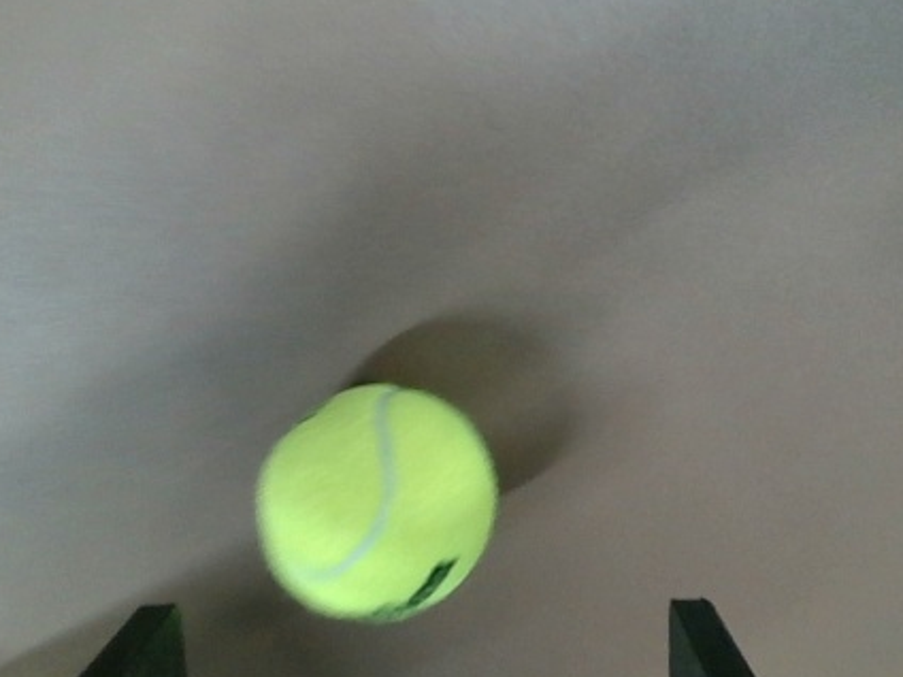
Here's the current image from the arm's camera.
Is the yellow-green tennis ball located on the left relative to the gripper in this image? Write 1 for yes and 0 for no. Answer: 1
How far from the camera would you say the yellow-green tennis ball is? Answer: approx. 9 in
